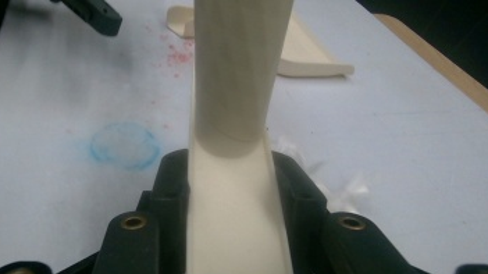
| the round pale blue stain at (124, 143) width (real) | 4.7cm |
